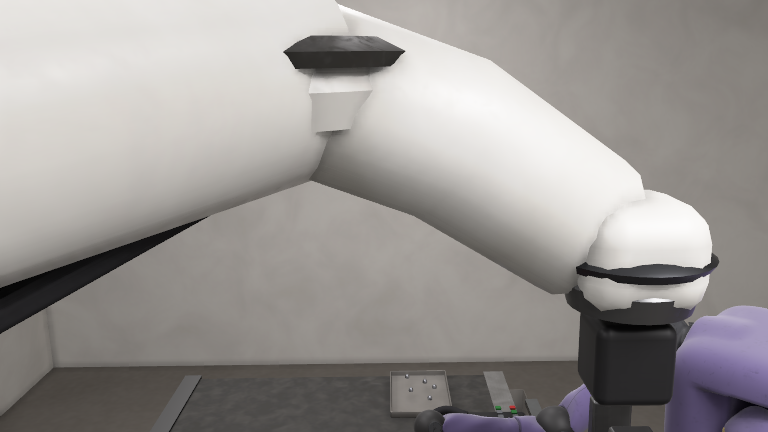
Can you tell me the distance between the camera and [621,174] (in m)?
1.073

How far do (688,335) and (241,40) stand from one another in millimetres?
1114

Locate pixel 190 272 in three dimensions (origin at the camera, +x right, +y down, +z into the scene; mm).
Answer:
(-1203, 351, 4322)

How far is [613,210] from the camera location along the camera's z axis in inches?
40.98

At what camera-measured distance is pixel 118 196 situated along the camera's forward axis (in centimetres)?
67.3

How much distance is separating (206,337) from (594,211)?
3.764m

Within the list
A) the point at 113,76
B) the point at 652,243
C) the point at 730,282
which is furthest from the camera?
the point at 730,282

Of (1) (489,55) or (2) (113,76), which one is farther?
(1) (489,55)

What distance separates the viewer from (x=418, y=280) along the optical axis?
4326 millimetres

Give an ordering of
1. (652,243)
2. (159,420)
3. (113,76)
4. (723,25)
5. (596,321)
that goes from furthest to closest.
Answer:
1. (723,25)
2. (159,420)
3. (596,321)
4. (652,243)
5. (113,76)

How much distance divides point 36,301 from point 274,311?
3.678 meters

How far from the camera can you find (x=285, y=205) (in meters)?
4.225

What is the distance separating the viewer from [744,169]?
4.162 meters

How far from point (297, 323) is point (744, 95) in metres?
3.013

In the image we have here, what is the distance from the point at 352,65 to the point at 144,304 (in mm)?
3867

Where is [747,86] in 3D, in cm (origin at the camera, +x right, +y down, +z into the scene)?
(212.1, -75.5, 405.4)

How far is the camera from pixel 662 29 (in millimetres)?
3986

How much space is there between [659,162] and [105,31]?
3997 mm

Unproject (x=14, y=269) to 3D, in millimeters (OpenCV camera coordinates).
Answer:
(-340, 49, 639)

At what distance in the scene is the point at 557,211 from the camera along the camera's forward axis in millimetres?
1001

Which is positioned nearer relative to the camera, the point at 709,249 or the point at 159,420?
the point at 709,249

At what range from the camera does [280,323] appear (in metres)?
4.393

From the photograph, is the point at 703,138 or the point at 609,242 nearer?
the point at 609,242
